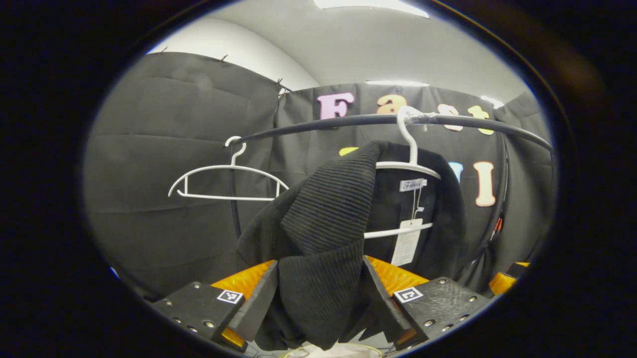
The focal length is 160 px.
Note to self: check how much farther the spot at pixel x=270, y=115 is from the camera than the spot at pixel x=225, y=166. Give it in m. 0.795 meters.
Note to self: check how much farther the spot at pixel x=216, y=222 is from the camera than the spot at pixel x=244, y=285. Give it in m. 0.678 meters.
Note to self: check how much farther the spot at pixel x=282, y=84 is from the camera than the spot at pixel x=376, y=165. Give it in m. 1.145 meters.
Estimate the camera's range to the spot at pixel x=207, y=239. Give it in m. 0.687 meters.
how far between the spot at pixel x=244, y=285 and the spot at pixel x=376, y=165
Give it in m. 0.187 meters.
